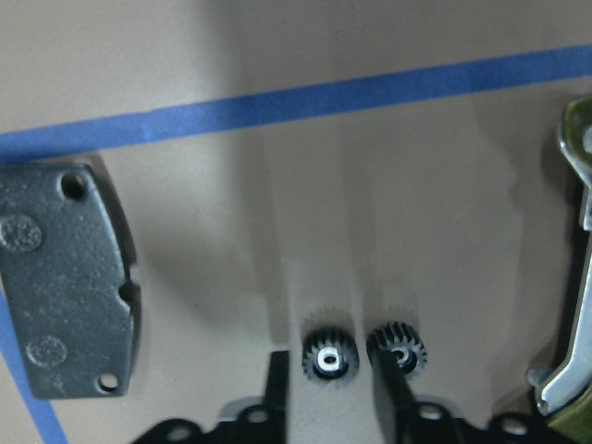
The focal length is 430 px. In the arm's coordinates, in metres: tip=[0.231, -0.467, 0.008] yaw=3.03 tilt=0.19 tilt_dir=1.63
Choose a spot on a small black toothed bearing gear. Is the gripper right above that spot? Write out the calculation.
Small black toothed bearing gear: pixel (329, 354)
Going straight down, the gripper lands at: (329, 364)
Offset right in the image ≈ 0.000 m
Offset up in the image ≈ 0.004 m
Image right, in the arm's axes = (cos(yaw), sin(yaw)) = (cos(3.03), sin(3.03)) = (-0.994, 0.111)
Image up, in the arm's axes = (-sin(yaw), cos(yaw)) = (-0.111, -0.994)
Move = offset right × image right + offset up × image up = 0.000 × (-0.994, 0.111) + 0.004 × (-0.111, -0.994) = (0.000, -0.004) m
New position = tip + move = (0.231, -0.467) + (0.000, -0.004) = (0.231, -0.471) m
Length of the move = √(0.000² + (-0.004)²) = 0.004 m
Lined up (within 0.02 m)? 0.004 < 0.02, so yes
